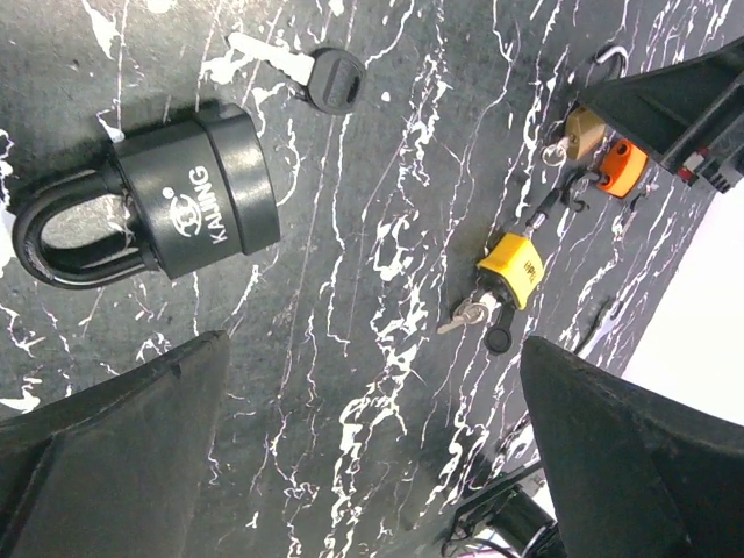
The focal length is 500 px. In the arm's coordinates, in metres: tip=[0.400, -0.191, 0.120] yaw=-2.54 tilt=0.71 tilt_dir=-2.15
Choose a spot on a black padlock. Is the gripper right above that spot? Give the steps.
Black padlock: at (188, 173)
Going straight down, the gripper lands at: (251, 238)
Offset right in the picture ≈ -0.017 m
Offset up in the picture ≈ 0.031 m
Picture right, in the arm's axes = (cos(yaw), sin(yaw)) = (cos(-2.54), sin(-2.54)) = (-0.824, -0.566)
Picture up, in the arm's axes = (-sin(yaw), cos(yaw)) = (0.566, -0.824)
Move = offset right × picture right + offset up × picture up = -0.017 × (-0.824, -0.566) + 0.031 × (0.566, -0.824) = (0.032, -0.016) m
Goal = tip + move = (0.400, -0.191) + (0.032, -0.016) = (0.432, -0.207) m
Distance to move = √(0.032² + (-0.016)²) = 0.036 m
Lined up (within 0.02 m)? 0.036 ≥ 0.02, so no
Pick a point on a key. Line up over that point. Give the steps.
Key: at (329, 72)
Going straight down, the gripper lands at: (251, 238)
Offset right in the picture ≈ 0.055 m
Offset up in the picture ≈ 0.051 m
Picture right, in the arm's axes = (cos(yaw), sin(yaw)) = (cos(-2.54), sin(-2.54)) = (-0.824, -0.566)
Picture up, in the arm's axes = (-sin(yaw), cos(yaw)) = (0.566, -0.824)
Move = offset right × picture right + offset up × picture up = 0.055 × (-0.824, -0.566) + 0.051 × (0.566, -0.824) = (-0.016, -0.073) m
Goal = tip + move = (0.400, -0.191) + (-0.016, -0.073) = (0.384, -0.264) m
Distance to move = √((-0.016)² + (-0.073)²) = 0.075 m
Lined up already (within 0.02 m)? 0.075 ≥ 0.02, so no
